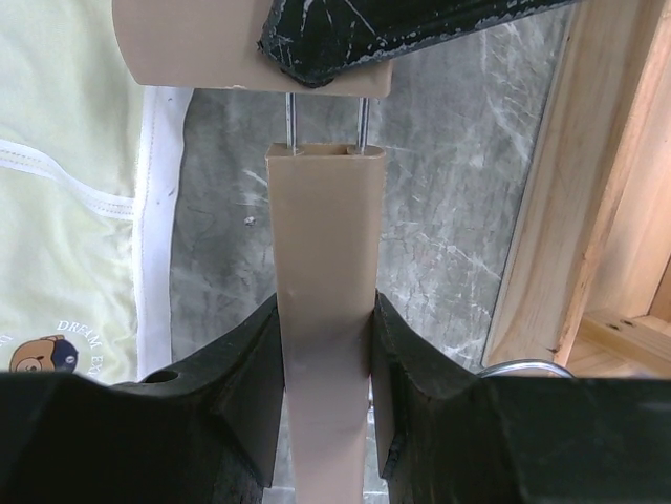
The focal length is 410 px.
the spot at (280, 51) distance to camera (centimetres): 8
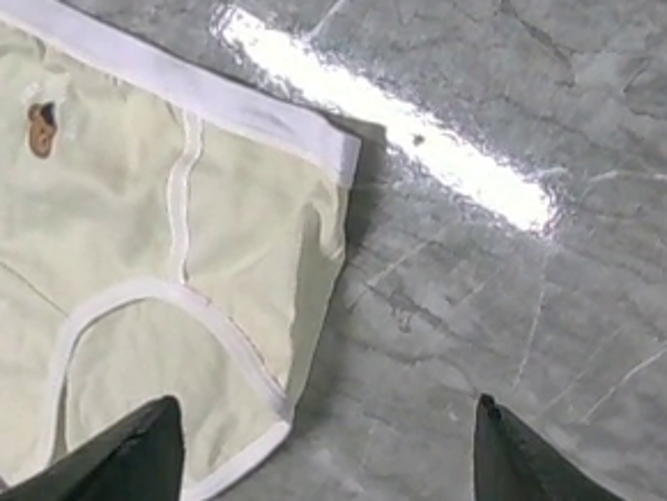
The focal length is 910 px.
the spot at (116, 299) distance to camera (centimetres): 36
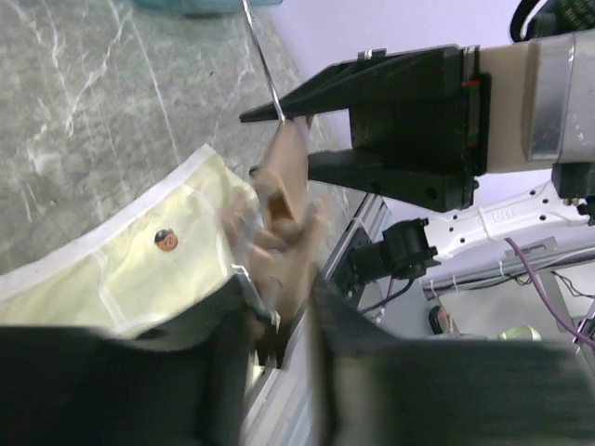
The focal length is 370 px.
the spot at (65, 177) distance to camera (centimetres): 30
